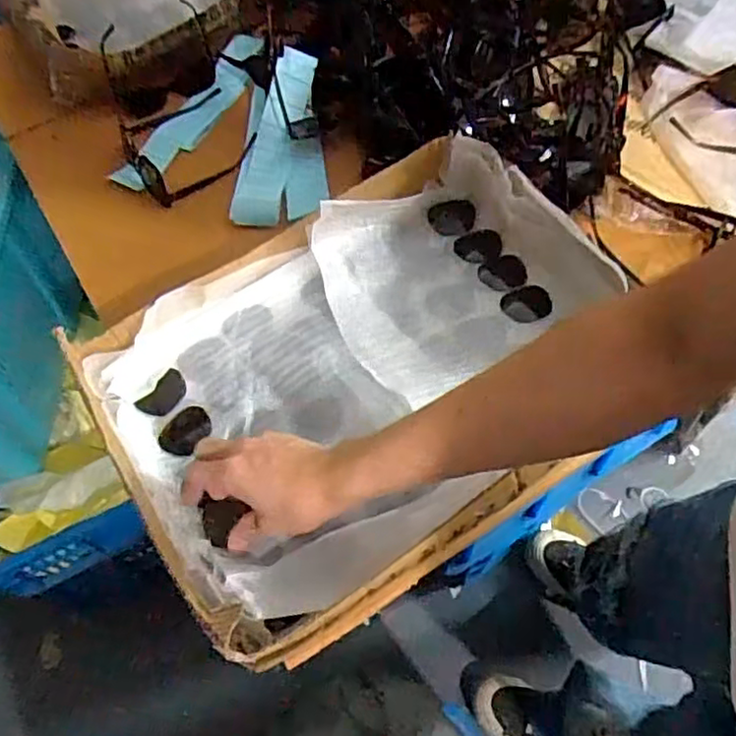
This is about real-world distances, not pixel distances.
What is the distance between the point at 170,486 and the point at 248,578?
0.118m

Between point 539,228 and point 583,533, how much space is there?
0.826m

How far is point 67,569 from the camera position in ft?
3.581

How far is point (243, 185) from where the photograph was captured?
0.771 meters

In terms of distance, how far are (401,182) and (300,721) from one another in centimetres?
52.6

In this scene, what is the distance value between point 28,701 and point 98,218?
0.994 m

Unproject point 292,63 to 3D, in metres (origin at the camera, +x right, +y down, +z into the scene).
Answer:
(-0.089, -0.360, 0.786)

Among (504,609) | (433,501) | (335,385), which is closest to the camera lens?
(433,501)

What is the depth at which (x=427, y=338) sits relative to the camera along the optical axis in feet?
2.097

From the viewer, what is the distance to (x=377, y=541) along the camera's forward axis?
1.704 ft

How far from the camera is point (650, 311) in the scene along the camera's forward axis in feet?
1.191

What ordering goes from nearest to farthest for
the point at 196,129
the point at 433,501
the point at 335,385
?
1. the point at 433,501
2. the point at 335,385
3. the point at 196,129

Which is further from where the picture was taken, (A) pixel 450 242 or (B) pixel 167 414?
(A) pixel 450 242

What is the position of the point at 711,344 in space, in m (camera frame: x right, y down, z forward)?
(0.183, -0.012, 0.354)

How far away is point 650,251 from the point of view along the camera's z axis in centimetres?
72.9

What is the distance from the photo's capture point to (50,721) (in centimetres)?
127.7

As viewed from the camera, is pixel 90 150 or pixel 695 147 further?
pixel 90 150

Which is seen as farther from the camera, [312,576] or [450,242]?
[450,242]

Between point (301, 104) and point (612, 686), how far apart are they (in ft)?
2.867

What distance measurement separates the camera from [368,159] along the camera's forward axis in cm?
83.9

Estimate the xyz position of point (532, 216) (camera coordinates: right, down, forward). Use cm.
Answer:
(15.7, -14.4, 63.5)

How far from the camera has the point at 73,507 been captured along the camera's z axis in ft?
3.217

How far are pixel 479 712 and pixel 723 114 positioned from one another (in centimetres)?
99.9
